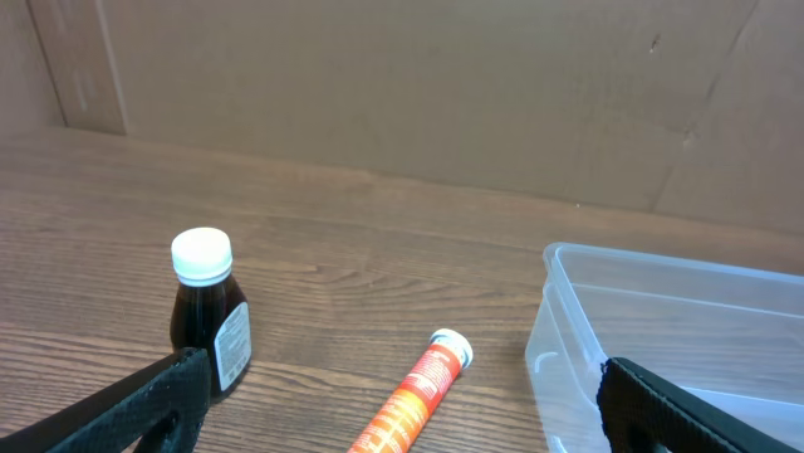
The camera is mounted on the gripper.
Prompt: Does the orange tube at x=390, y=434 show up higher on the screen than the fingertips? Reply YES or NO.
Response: NO.

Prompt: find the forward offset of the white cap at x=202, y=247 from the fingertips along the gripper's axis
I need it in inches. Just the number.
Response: 4.7

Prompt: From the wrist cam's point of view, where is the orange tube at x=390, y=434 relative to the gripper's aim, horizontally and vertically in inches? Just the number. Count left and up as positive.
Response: (+0.3, -5.1)

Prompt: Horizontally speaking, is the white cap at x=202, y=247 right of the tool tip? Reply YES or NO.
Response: NO.

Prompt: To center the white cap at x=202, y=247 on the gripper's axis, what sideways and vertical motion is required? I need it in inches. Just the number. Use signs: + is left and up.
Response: (+4.2, -1.3)

